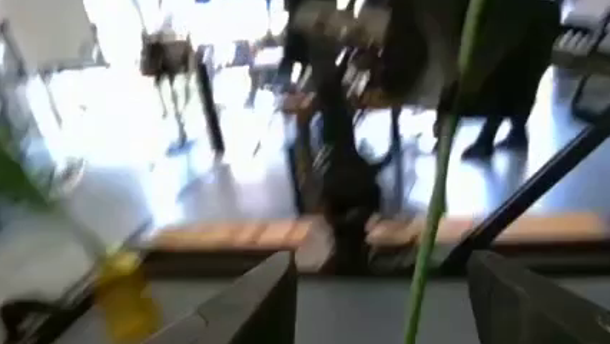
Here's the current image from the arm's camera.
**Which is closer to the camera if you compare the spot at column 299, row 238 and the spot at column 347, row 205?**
The spot at column 347, row 205.

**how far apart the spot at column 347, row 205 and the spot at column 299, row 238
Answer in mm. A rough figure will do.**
161 mm.

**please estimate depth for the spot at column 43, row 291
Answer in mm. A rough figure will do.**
2508 mm.

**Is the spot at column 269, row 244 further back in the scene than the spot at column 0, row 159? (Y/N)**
Y.

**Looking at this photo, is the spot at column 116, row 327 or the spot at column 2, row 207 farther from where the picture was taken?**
The spot at column 2, row 207.

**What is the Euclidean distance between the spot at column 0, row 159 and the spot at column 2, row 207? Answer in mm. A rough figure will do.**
3644 mm.

